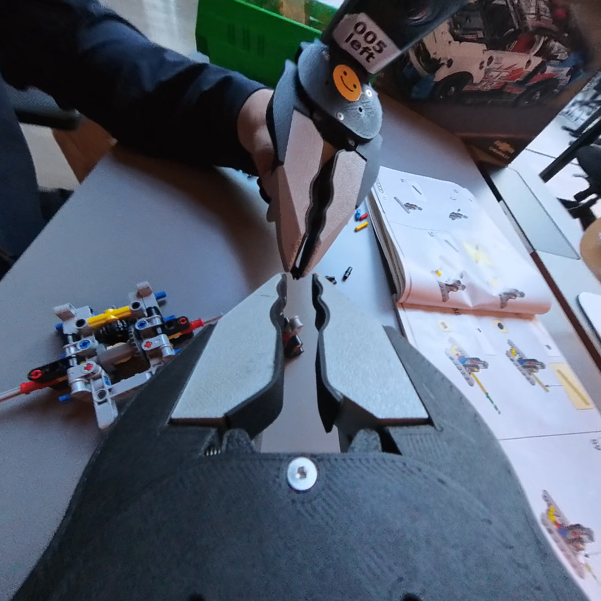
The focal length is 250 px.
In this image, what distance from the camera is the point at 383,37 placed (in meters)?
0.157

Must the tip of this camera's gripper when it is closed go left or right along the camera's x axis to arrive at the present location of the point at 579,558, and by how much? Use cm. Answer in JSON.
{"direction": "right", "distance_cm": 19.8}

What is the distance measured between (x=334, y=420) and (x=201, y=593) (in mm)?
45

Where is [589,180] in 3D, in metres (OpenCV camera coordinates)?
(1.933, -0.801, 1.686)

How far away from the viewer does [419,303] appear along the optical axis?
26.2cm

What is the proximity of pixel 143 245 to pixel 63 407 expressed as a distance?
0.140m

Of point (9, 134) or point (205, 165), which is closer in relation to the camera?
point (9, 134)

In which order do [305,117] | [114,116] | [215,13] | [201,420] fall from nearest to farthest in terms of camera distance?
[201,420], [305,117], [114,116], [215,13]

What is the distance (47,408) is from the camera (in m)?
0.155

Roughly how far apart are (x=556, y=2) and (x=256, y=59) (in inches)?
19.02

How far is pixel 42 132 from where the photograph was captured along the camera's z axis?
1242 mm

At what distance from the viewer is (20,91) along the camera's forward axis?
30.4 centimetres

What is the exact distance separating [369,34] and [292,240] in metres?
0.139

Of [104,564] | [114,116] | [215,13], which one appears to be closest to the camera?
[104,564]

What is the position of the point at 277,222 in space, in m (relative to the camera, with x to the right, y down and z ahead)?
(-0.015, -0.050, 0.163)

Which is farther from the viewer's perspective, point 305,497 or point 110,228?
point 110,228

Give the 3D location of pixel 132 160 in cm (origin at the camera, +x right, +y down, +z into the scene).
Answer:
(-19.1, -16.0, 28.7)

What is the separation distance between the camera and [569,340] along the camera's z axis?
300 mm

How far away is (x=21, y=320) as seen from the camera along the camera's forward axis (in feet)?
0.580

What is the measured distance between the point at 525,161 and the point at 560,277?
0.389 metres

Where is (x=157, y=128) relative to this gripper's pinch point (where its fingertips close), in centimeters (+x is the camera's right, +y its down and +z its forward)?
(-15.1, -16.8, 11.4)

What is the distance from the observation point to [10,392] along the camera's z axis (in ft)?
0.474

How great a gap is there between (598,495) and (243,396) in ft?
1.051

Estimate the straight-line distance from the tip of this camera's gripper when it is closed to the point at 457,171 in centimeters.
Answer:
49.2

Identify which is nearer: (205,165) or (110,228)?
(110,228)

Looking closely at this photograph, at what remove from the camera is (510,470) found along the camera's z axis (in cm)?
5.4

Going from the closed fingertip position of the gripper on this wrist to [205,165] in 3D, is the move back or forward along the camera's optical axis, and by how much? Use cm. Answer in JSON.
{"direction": "forward", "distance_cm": 15.1}
